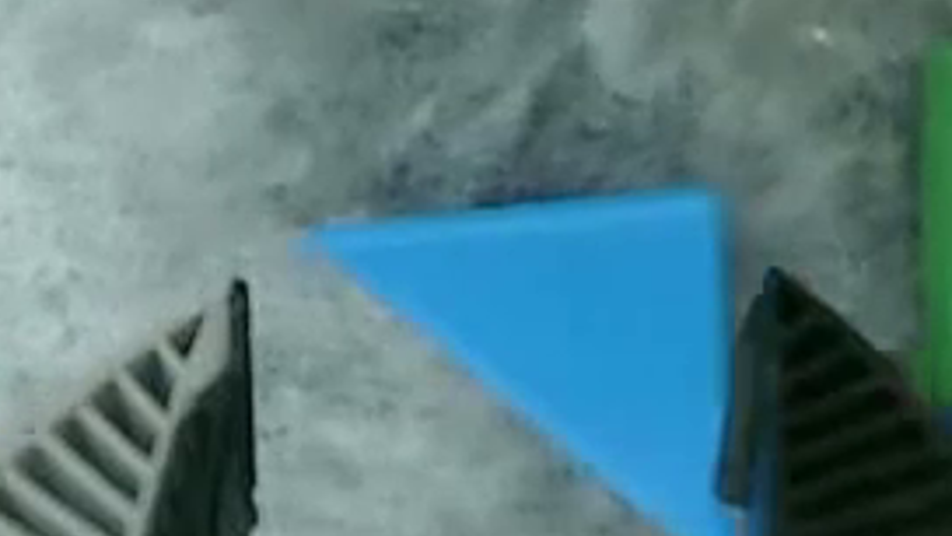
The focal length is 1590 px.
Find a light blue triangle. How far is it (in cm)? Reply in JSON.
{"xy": [586, 310], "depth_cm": 12.7}
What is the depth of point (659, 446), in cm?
13.0
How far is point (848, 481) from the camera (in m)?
0.10
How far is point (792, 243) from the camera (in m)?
0.14
